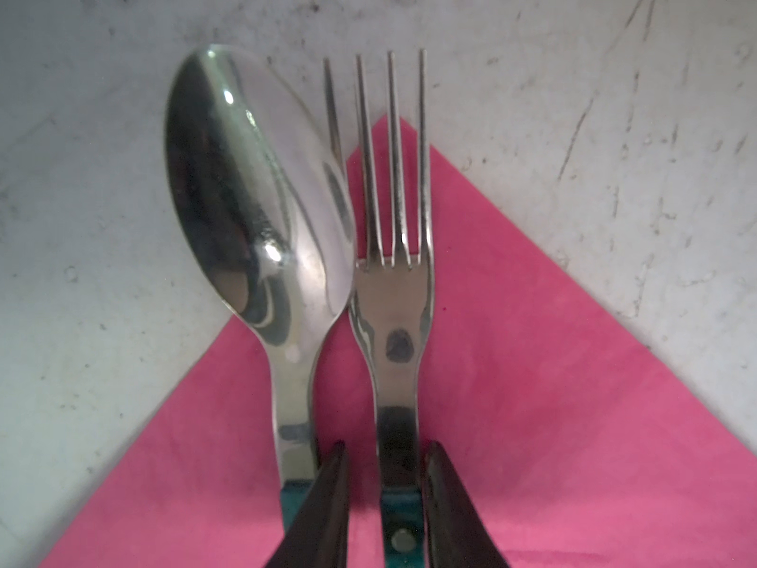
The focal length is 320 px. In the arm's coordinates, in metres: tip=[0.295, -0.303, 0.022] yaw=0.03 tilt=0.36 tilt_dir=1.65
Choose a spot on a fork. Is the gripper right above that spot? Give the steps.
Fork: pixel (398, 247)
Where the gripper would land: (386, 464)
Error right in the image ≈ 0.004 m
Error up in the image ≈ 0.059 m
Image right, in the arm's axes = (cos(yaw), sin(yaw)) = (cos(0.03), sin(0.03)) = (1.000, 0.030)
Image up, in the arm's axes = (-sin(yaw), cos(yaw)) = (-0.030, 1.000)
Move = error right × image right + error up × image up = 0.004 × (1.000, 0.030) + 0.059 × (-0.030, 1.000) = (0.002, 0.059) m
New position = tip + move = (0.295, -0.303) + (0.002, 0.059) = (0.297, -0.244) m
Distance to move = √(0.002² + 0.059²) = 0.059 m
Lined up (within 0.02 m)? 0.059 ≥ 0.02, so no
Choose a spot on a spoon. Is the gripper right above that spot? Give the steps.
Spoon: pixel (258, 206)
Where the gripper would land: (386, 464)
Error right in the image ≈ -0.026 m
Error up in the image ≈ 0.068 m
Image right, in the arm's axes = (cos(yaw), sin(yaw)) = (cos(0.03), sin(0.03)) = (1.000, 0.030)
Image up, in the arm's axes = (-sin(yaw), cos(yaw)) = (-0.030, 1.000)
Move = error right × image right + error up × image up = -0.026 × (1.000, 0.030) + 0.068 × (-0.030, 1.000) = (-0.028, 0.067) m
New position = tip + move = (0.295, -0.303) + (-0.028, 0.067) = (0.267, -0.236) m
Distance to move = √((-0.028)² + 0.067²) = 0.073 m
Lined up (within 0.02 m)? 0.073 ≥ 0.02, so no
